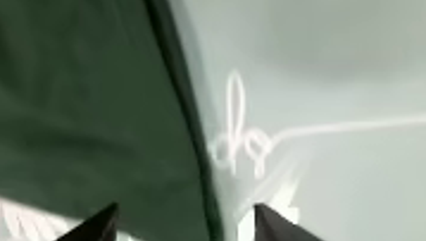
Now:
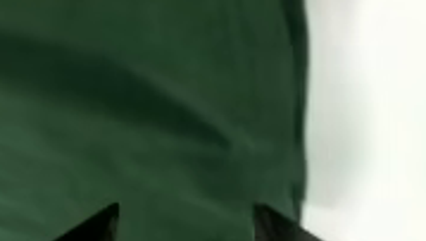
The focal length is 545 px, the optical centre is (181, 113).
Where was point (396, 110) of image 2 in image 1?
out of view
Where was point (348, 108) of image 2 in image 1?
out of view
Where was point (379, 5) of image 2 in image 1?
out of view
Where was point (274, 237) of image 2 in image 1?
on the gripper
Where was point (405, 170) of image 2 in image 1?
out of view
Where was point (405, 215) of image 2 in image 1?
out of view
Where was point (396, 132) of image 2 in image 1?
out of view
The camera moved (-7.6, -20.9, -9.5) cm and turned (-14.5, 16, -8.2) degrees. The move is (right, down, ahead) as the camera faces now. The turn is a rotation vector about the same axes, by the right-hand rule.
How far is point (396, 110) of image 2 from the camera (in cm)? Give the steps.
Same point in image 1: out of view, so can't triangulate
Depth ≈ 18.2 cm
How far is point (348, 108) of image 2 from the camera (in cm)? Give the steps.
Same point in image 1: out of view, so can't triangulate
Depth ≈ 18.9 cm
